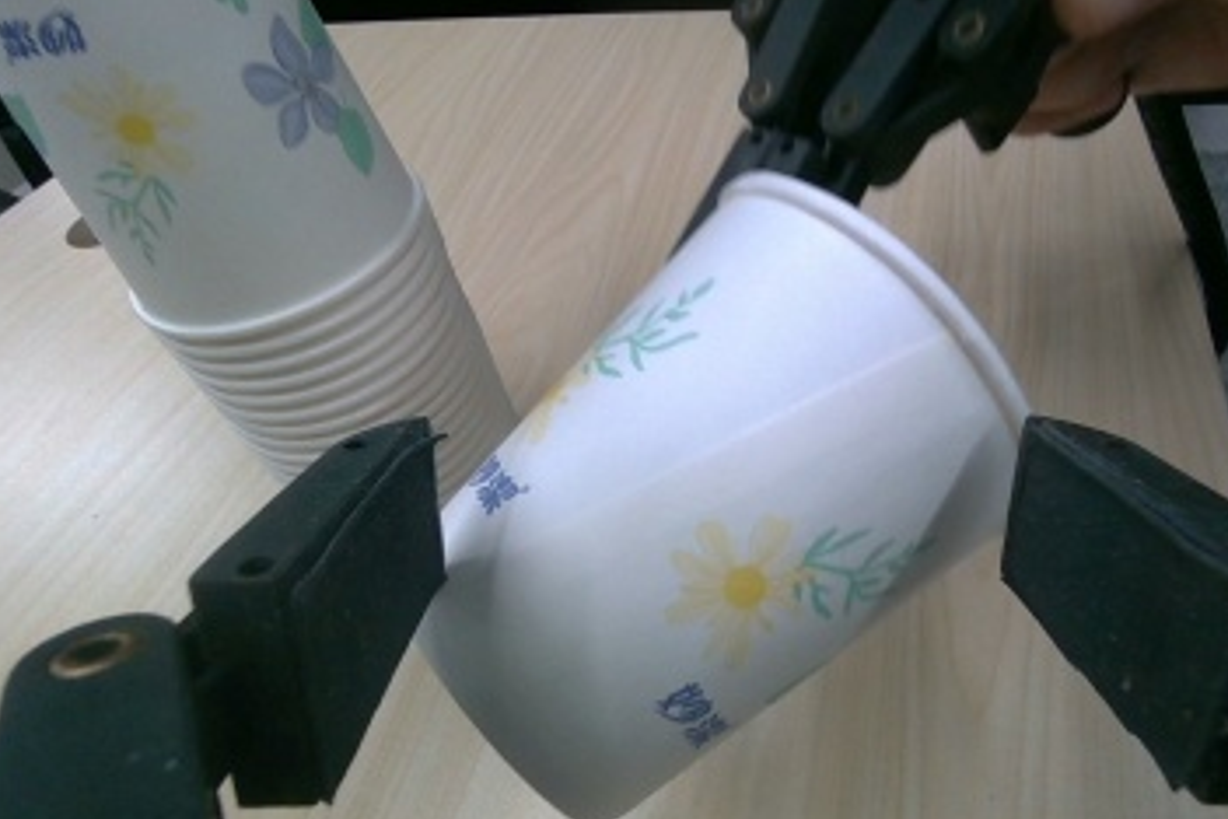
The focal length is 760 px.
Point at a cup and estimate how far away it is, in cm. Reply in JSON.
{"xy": [750, 474], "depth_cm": 8.7}
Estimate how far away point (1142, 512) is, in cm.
7.0
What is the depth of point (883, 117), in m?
0.131
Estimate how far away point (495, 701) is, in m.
0.097
